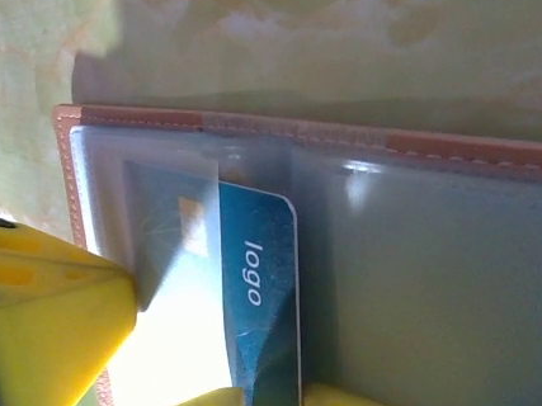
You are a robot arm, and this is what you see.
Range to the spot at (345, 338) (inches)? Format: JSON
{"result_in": 3.5}
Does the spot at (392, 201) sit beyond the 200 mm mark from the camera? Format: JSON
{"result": false}
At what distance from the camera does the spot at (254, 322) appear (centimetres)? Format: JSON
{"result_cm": 9.4}
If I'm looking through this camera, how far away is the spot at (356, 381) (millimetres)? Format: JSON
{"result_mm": 89}
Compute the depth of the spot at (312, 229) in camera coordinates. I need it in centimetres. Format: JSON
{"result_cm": 8.6}
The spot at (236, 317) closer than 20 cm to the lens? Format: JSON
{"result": true}
